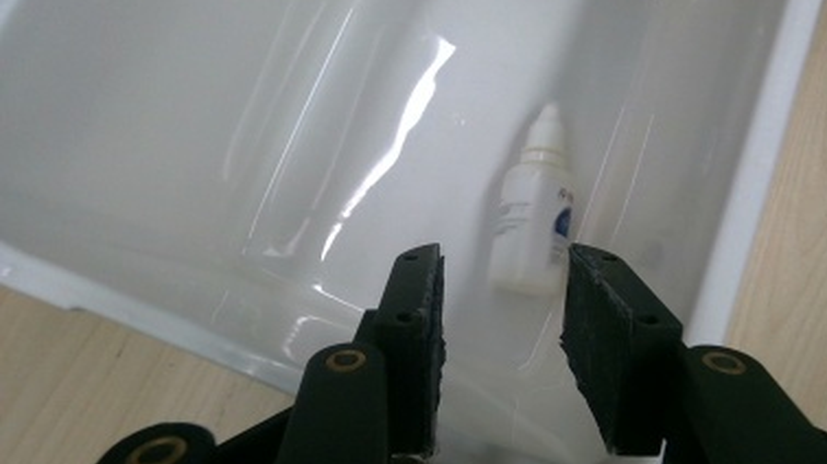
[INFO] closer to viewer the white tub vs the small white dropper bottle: the white tub
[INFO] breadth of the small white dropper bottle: 1.3 inches
